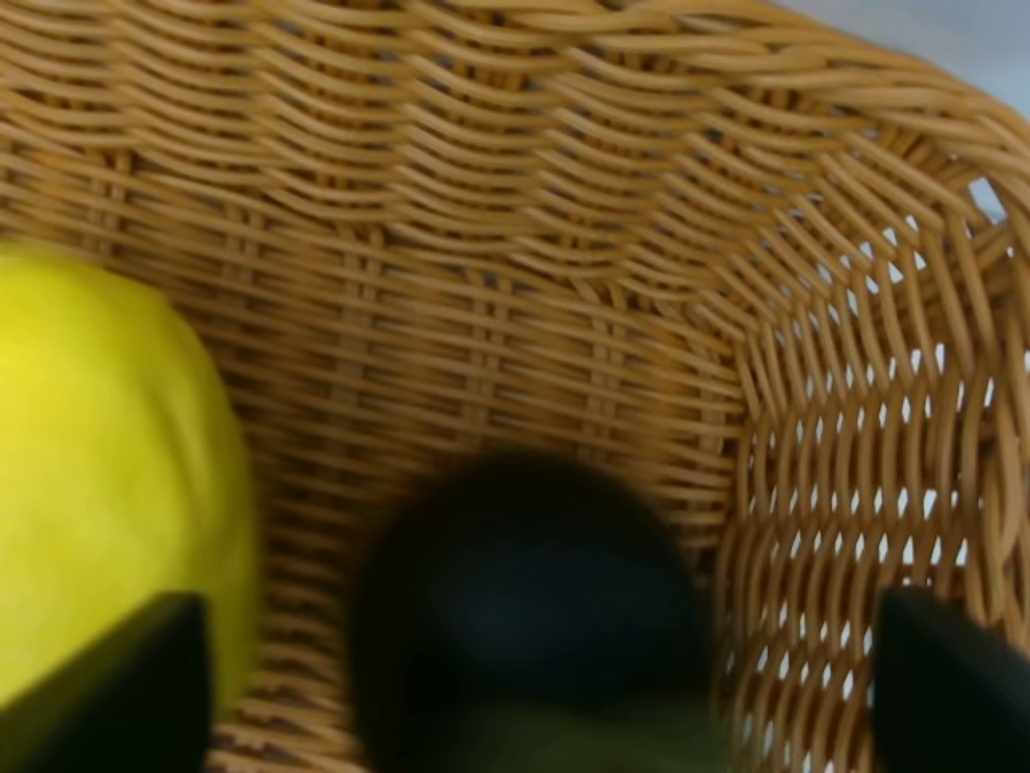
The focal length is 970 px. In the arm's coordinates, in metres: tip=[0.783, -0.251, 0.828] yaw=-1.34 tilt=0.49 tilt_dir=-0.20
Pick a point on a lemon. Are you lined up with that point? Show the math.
Lemon: pixel (95, 466)
Going straight down, the gripper lands at: (451, 562)
Error right in the image ≈ -0.055 m
Error up in the image ≈ 0.022 m
Image right, in the arm's axes = (cos(yaw), sin(yaw)) = (cos(-1.34), sin(-1.34)) = (0.229, -0.973)
Image up, in the arm's axes = (-sin(yaw), cos(yaw)) = (0.973, 0.229)
Move = error right × image right + error up × image up = -0.055 × (0.229, -0.973) + 0.022 × (0.973, 0.229) = (0.009, 0.059) m
New position = tip + move = (0.783, -0.251) + (0.009, 0.059) = (0.792, -0.192) m
Distance to move = √(0.009² + 0.059²) = 0.060 m
Lined up (within 0.02 m)? 0.060 ≥ 0.02, so no
